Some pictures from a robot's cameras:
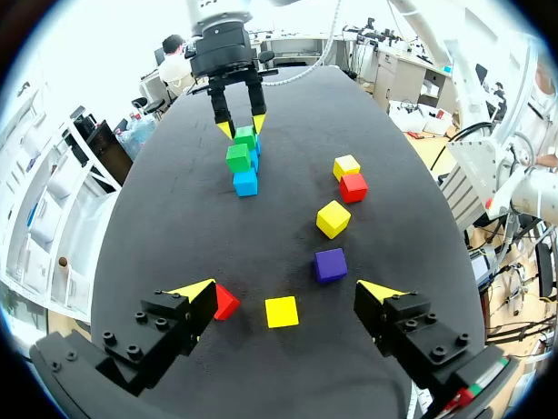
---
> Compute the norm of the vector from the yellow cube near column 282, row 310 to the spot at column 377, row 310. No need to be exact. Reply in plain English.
It comes to 120 mm.
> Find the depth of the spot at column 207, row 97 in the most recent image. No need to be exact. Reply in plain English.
The camera is 552 mm from the spot at column 207, row 97 in the most recent image.
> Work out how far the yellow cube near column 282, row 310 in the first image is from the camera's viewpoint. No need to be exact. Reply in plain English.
Maybe 171 mm.
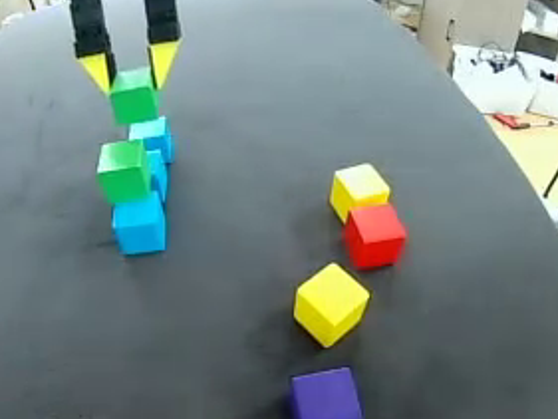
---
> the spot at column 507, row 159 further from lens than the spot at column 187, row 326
Yes.
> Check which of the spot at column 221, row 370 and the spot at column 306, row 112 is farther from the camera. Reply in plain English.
The spot at column 306, row 112 is further.
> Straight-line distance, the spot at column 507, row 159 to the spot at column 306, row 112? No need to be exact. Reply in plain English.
It's about 204 mm.
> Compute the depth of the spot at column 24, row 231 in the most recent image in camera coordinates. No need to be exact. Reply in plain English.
About 291 mm.
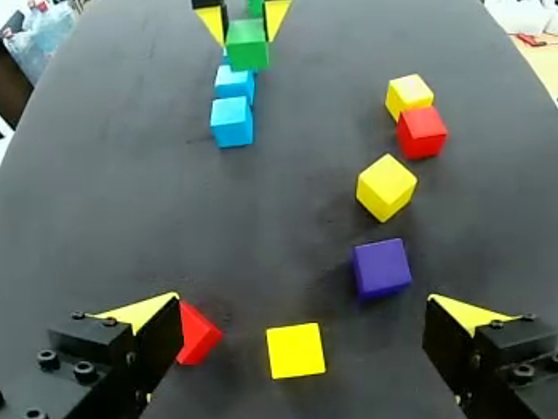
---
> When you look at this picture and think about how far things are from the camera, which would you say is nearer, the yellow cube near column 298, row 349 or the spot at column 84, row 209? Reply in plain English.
The yellow cube near column 298, row 349 is nearer the lens.
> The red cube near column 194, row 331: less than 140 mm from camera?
No.
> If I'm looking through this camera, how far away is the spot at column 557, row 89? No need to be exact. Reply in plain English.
Roughly 1192 mm from the viewpoint.
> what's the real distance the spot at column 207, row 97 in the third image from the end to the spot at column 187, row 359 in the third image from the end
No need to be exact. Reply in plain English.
Straight line: 707 mm.
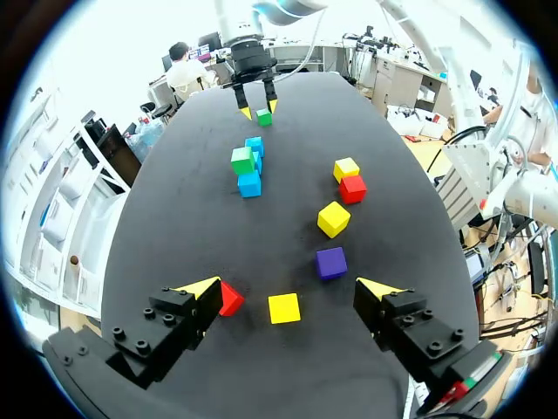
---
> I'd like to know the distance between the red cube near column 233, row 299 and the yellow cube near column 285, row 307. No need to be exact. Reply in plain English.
58 mm
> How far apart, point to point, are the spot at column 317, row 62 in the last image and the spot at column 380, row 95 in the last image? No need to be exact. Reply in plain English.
Looks like 1103 mm.
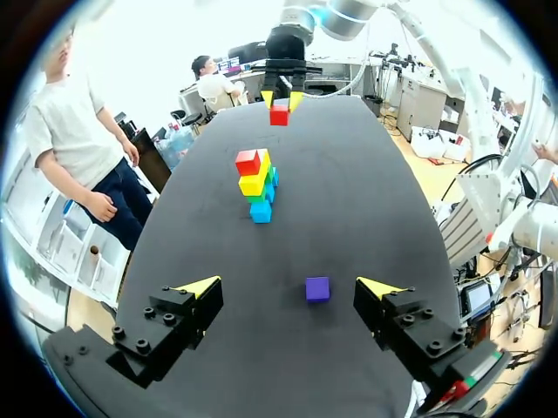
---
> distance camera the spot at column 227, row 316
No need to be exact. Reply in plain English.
Maybe 240 mm.
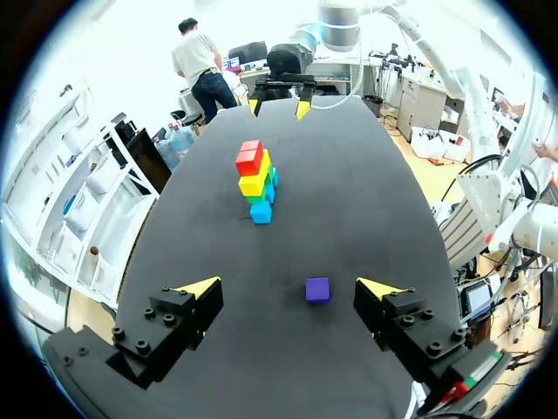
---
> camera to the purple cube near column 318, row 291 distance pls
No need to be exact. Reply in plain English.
Approximately 225 mm.
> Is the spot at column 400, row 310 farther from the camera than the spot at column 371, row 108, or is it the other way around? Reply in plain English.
The farther one is the spot at column 371, row 108.
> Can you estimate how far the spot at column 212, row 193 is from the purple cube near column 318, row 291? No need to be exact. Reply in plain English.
Straight line: 325 mm.
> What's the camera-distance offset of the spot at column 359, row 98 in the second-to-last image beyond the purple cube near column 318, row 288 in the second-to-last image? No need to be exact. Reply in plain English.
Roughly 447 mm farther from the camera.
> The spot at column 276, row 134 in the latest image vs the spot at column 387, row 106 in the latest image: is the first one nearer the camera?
Yes.
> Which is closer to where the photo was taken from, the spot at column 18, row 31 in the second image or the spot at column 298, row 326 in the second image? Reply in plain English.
Closer: the spot at column 298, row 326 in the second image
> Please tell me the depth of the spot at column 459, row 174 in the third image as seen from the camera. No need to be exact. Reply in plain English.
About 247 mm.
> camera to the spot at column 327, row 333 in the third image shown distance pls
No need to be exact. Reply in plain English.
Around 210 mm.
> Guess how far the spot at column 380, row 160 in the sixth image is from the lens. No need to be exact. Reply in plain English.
Approximately 407 mm.
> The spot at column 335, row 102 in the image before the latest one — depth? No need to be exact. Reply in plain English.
Depth: 655 mm.
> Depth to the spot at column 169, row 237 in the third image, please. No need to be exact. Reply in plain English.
256 mm or so.
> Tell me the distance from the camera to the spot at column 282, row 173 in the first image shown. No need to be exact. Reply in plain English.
Approximately 310 mm.
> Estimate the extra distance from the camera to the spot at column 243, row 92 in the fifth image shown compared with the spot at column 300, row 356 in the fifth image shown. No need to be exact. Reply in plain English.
That's about 1659 mm.
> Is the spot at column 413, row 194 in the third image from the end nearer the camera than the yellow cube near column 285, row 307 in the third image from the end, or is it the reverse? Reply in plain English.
The yellow cube near column 285, row 307 in the third image from the end sits closer.
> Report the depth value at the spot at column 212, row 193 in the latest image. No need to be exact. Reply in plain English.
Around 411 mm.
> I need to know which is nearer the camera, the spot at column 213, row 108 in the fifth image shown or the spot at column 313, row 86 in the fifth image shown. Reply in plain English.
The spot at column 213, row 108 in the fifth image shown, by the look of it.
